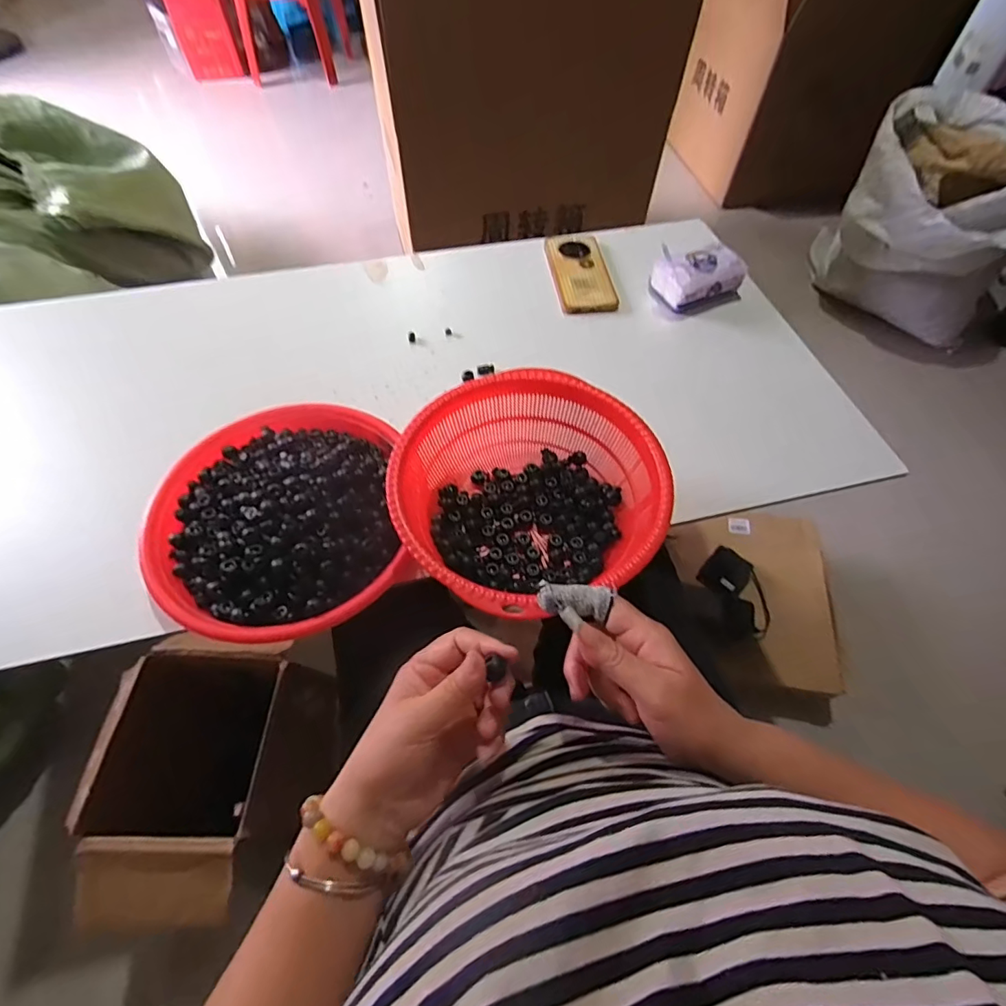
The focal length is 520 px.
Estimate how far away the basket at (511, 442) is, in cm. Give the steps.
Edge pixels: (386, 493), (675, 493)
Real size across the line of sight ≈ 26.9 cm
Size in the image = 675 - 386 = 289 px
Distance from the camera = focal length · real size / size in the image = 520 · 26.9 / 289 = 48.4 cm
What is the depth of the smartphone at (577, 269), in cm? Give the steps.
Edge pixels: (569, 235), (592, 313)
Real size across the line of sight ≈ 11.5 cm
Size in the image = √((592 - 569)² + (313 - 235)²) = 81 px
Distance from the camera = focal length · real size / size in the image = 520 · 11.5 / 81 = 73.8 cm
